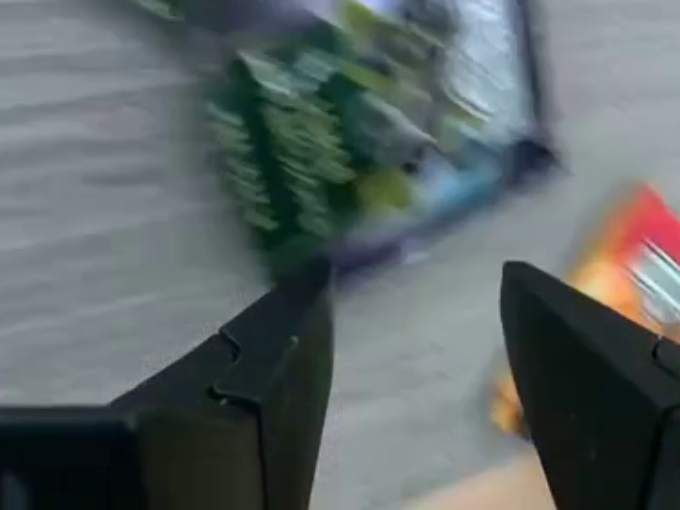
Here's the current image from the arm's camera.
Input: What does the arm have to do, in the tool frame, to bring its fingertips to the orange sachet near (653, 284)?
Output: right: 7.5 centimetres; down: 3.3 centimetres; forward: 6.3 centimetres
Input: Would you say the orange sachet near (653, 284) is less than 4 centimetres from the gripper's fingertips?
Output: nope
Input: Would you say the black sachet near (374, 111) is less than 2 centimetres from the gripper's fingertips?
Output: nope
